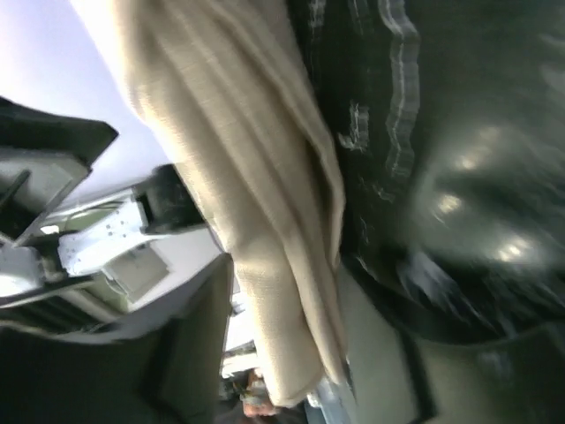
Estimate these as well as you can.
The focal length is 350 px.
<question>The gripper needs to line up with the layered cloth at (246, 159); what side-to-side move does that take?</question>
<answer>0.5 inches left</answer>
